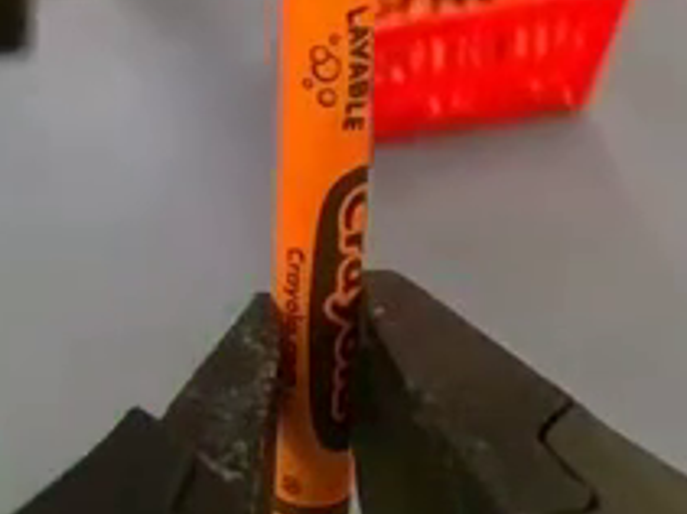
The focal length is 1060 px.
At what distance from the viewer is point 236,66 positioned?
1.411 feet

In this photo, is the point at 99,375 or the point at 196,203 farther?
the point at 196,203

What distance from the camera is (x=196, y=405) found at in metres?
0.075

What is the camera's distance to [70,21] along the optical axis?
465 millimetres

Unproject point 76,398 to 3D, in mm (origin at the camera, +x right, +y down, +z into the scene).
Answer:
(-77, 41, 302)

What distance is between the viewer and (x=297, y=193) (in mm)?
92

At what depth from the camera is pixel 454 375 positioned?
0.082 meters

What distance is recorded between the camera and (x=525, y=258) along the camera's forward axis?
1.117ft

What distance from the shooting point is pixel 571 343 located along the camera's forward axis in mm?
315

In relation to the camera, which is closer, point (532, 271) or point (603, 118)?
point (532, 271)

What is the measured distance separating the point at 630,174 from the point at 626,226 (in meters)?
0.027

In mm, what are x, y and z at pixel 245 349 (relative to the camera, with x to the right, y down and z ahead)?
(-8, 7, 85)

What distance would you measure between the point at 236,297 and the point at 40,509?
270 mm

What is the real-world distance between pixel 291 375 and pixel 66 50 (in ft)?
1.253

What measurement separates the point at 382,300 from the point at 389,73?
0.272 meters

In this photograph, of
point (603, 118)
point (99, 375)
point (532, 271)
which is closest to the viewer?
point (99, 375)

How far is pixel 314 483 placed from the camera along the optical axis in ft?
0.323

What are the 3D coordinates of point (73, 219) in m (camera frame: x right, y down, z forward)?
(-0.095, -0.013, 0.362)

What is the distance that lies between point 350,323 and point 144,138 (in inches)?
12.39

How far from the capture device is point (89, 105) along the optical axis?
414 millimetres

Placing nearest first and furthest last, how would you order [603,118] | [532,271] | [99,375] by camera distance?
1. [99,375]
2. [532,271]
3. [603,118]

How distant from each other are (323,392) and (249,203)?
273 mm
